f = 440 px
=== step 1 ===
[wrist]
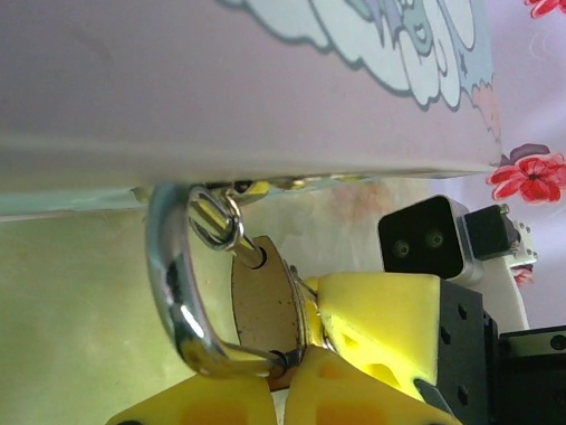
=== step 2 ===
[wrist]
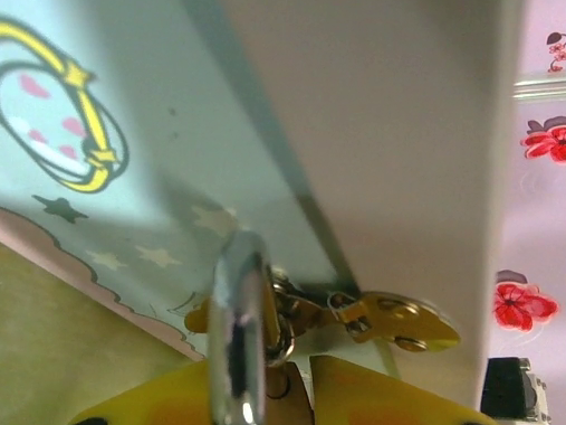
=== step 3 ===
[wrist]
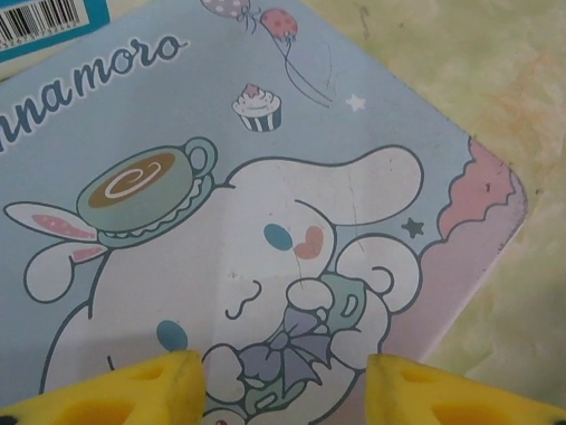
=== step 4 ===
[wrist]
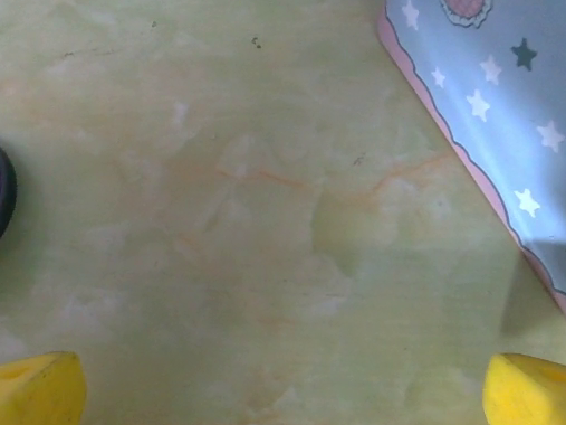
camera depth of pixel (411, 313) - 4 inches.
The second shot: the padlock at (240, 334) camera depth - 2 inches.
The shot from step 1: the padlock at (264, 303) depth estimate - 4 inches.
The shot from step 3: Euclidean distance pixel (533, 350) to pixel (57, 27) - 10 inches.
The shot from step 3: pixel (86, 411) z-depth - 3 inches.
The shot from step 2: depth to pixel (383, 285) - 3 inches.
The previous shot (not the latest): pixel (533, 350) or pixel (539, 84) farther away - Pixel (539, 84).
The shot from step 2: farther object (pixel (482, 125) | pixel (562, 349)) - Pixel (562, 349).
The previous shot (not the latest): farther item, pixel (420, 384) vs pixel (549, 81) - Pixel (549, 81).
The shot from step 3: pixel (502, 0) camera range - 11 inches.
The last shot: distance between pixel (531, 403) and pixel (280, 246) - 2 inches.
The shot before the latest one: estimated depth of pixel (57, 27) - 7 inches.
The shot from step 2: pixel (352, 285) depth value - 3 inches.
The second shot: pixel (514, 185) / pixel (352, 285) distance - 29 inches.
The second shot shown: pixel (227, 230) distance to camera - 3 inches.
